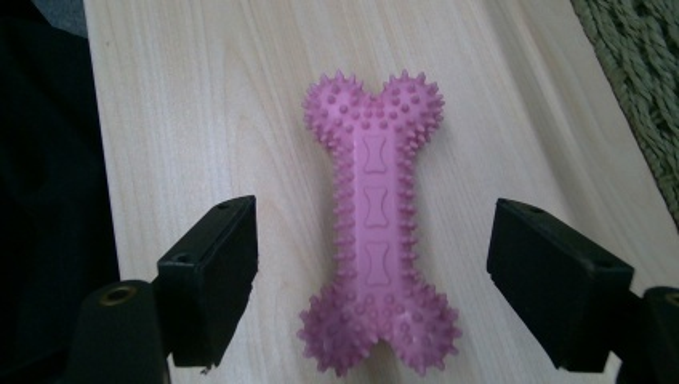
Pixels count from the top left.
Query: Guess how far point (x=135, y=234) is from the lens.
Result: About 6.1 in.
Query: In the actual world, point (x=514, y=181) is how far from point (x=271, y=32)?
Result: It's about 5.5 in.
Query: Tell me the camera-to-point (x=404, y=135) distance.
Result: Looks like 5.5 in.
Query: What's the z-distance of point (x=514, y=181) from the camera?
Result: That's 6.2 in.
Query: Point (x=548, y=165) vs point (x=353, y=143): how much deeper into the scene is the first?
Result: Something like 0.9 in.
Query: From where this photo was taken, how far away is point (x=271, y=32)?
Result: It's 7.0 in away.
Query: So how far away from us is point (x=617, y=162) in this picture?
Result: I'd say 6.3 in.
